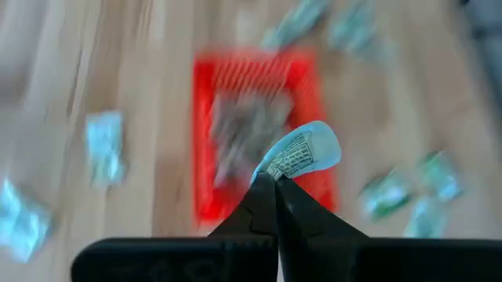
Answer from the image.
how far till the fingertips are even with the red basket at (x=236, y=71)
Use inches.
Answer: 6.5 in
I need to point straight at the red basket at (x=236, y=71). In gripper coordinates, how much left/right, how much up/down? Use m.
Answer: 0.027 m to the left / 0.036 m up
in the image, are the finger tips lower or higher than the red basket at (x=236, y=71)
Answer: lower
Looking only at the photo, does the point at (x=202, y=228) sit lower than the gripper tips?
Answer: yes
